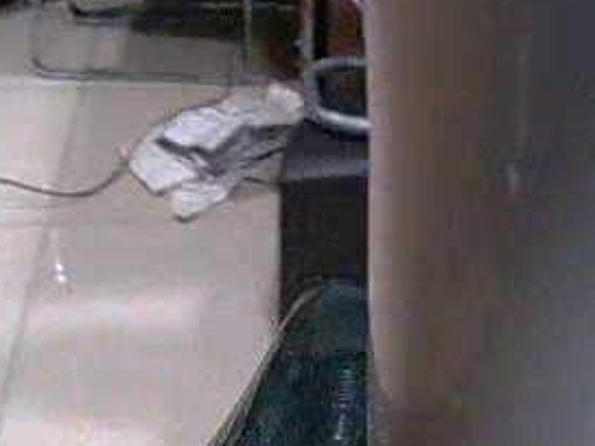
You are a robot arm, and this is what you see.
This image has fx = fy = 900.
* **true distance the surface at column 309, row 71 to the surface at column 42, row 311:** 0.451 metres.
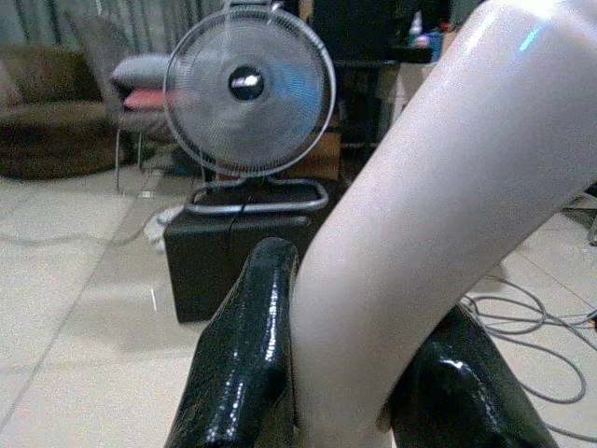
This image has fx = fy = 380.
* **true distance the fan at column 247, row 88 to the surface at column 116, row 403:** 0.766 metres.
